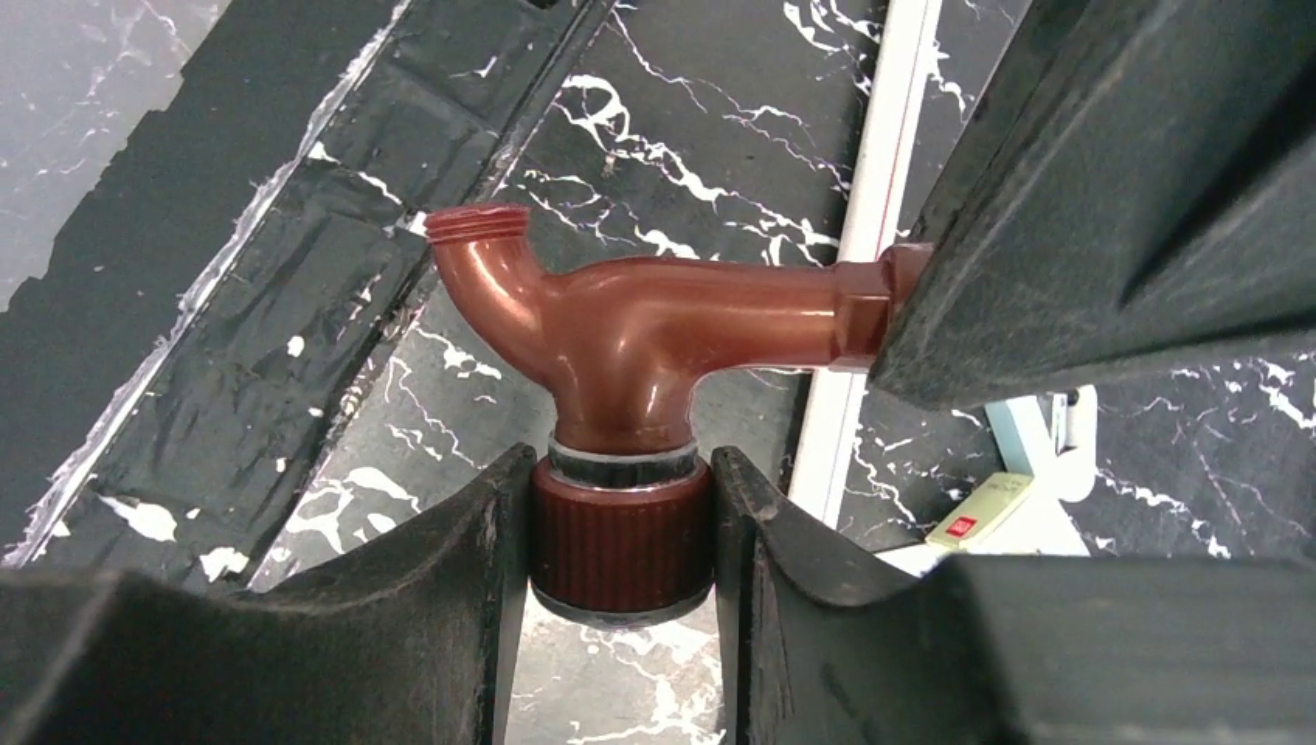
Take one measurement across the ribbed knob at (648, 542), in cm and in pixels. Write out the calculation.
True span ≈ 3.4 cm
Endpoints: (533, 542), (713, 543)
Span in pixels = √((713 − 533)² + (543 − 542)²) = 180 px
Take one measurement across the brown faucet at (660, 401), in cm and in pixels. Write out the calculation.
True span ≈ 6.4 cm
Endpoints: (640, 612), (675, 260)
Span in pixels = √((675 − 640)² + (612 − 260)²) = 354 px
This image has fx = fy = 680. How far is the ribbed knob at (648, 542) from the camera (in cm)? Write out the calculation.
Distance from the camera = focal length × true span / span in pixels = 680 × 3.4 / 180 = 12.8 cm
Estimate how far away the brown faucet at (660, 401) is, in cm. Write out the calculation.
Distance from the camera = focal length × true span / span in pixels = 680 × 6.4 / 354 = 12.3 cm
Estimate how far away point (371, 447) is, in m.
0.290
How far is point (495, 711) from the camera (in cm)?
10.9
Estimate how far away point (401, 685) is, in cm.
6.9
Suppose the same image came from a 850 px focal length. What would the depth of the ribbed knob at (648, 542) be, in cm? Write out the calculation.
Distance from the camera = focal length × true span / span in pixels = 850 × 3.4 / 180 = 16.1 cm
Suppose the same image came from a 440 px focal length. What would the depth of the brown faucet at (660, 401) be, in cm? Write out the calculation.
Distance from the camera = focal length × true span / span in pixels = 440 × 6.4 / 354 = 8.0 cm
